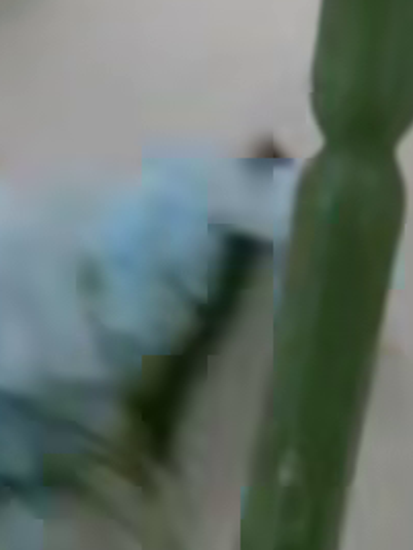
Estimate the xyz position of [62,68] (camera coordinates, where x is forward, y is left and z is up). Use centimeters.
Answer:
(34.1, 6.2, 8.9)

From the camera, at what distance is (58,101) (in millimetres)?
337

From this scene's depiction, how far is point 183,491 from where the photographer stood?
0.875 feet

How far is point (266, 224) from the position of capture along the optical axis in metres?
0.218

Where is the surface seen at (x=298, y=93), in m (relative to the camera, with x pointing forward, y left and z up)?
(0.289, -0.033, 0.066)

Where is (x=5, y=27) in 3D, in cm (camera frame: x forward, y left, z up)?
(36.3, 9.3, 11.5)

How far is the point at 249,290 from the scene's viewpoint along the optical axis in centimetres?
27.5

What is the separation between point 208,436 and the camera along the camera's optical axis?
0.269 meters

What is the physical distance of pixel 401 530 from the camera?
237mm

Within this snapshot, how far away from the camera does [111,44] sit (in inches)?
13.10

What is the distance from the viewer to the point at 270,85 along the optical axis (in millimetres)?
295

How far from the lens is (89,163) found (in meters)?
0.320
